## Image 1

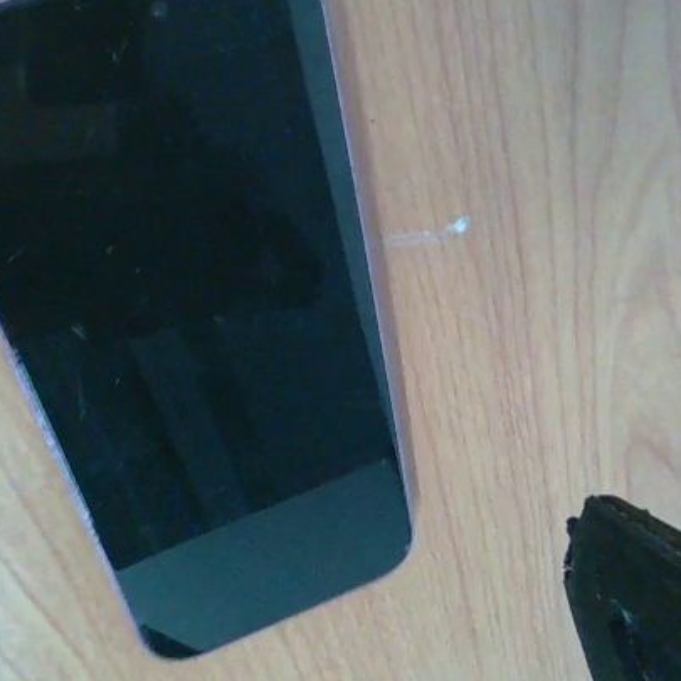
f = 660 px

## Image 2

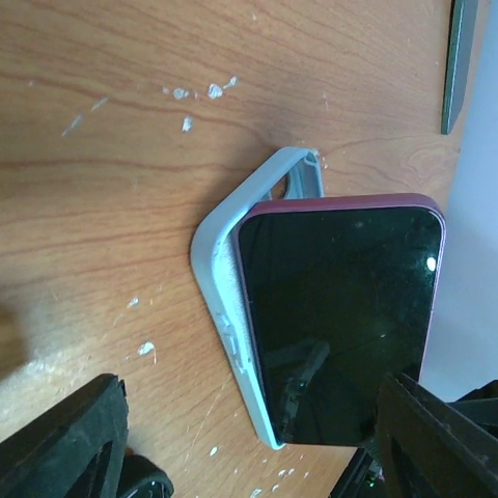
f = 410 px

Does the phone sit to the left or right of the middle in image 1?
left
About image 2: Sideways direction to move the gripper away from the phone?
left
